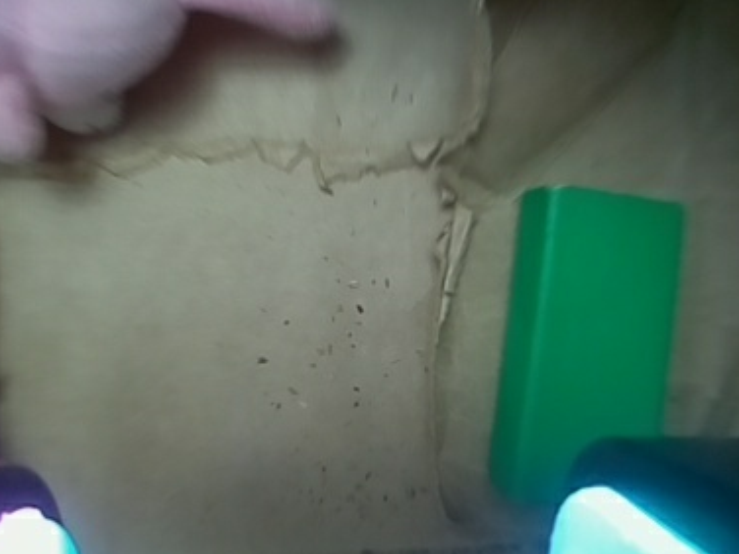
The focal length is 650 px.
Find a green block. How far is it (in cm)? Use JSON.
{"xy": [590, 317], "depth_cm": 13.5}
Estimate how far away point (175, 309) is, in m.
0.153
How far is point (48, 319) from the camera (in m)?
0.152
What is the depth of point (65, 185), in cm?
15.3
